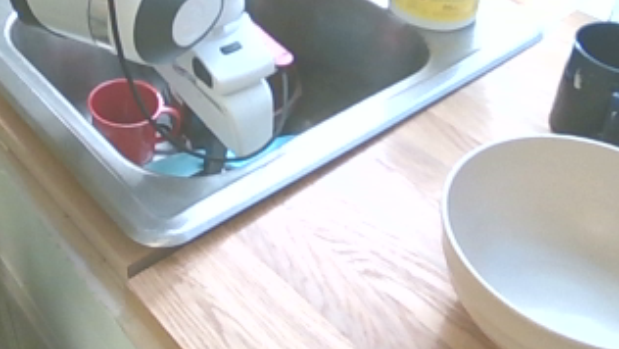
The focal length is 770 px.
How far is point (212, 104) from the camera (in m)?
0.752
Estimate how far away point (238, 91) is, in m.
0.708
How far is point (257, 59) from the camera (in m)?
0.703
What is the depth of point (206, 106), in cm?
76.8
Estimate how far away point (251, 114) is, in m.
0.713
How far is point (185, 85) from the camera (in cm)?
80.2
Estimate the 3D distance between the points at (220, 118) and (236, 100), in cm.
4.8
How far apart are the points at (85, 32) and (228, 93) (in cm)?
14.7
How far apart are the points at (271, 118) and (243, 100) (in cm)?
3.8
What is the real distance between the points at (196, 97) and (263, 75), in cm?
10.1
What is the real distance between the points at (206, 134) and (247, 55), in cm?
14.3
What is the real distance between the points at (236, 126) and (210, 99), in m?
0.054
